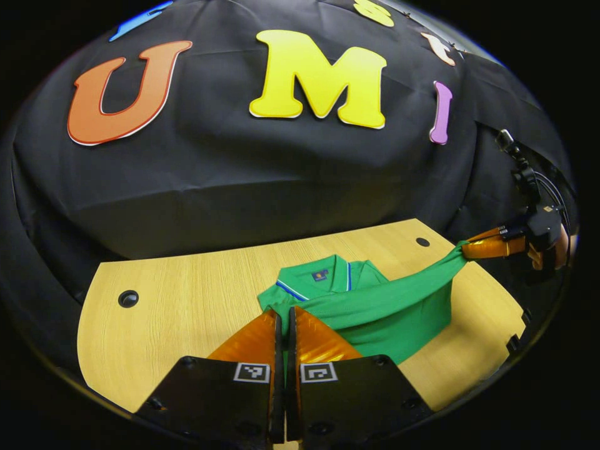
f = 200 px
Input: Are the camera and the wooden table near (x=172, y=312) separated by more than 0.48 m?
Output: nope
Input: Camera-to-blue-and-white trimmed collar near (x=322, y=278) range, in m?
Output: About 0.413 m from the camera.
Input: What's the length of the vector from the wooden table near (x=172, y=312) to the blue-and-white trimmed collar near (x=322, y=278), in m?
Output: 0.316 m
